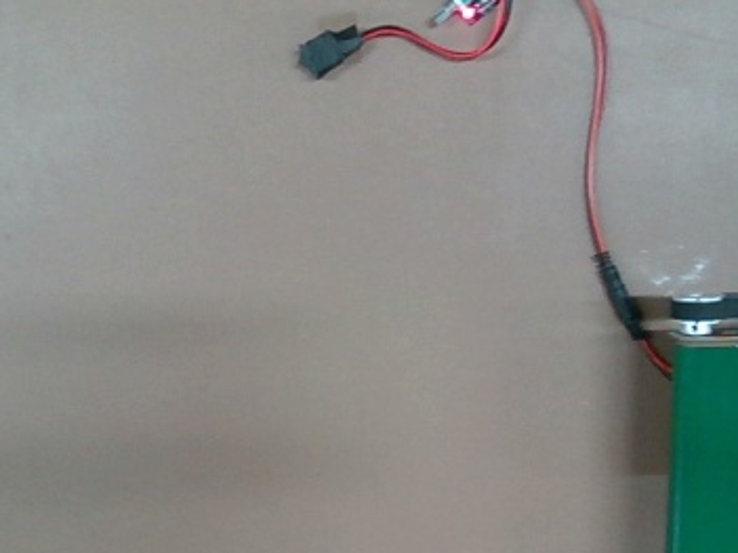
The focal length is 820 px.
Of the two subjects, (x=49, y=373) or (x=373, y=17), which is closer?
(x=373, y=17)

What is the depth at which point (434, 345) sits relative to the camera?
52.7cm

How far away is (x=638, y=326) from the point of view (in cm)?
51.3

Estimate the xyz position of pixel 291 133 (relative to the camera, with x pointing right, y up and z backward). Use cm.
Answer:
(-4.9, 8.8, -51.8)

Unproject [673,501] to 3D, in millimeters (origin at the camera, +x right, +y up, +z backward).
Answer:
(176, -130, -465)

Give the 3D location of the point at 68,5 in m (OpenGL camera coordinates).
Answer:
(-0.188, 0.168, -0.519)

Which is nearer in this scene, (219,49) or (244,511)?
(219,49)

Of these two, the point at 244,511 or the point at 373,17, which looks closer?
the point at 373,17

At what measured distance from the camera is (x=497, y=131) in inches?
20.10

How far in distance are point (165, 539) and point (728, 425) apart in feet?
1.225

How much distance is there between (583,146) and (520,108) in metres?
0.045

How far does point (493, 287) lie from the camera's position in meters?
0.521

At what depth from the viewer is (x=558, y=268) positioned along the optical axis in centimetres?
51.7

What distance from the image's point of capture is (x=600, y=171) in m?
0.509

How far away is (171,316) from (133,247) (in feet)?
0.168

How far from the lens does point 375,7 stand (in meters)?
0.507

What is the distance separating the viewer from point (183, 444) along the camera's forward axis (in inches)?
21.51

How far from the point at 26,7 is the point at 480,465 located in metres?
0.412

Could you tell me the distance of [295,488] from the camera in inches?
21.44

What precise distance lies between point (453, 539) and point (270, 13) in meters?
0.359

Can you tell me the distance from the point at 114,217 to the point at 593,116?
0.307 m
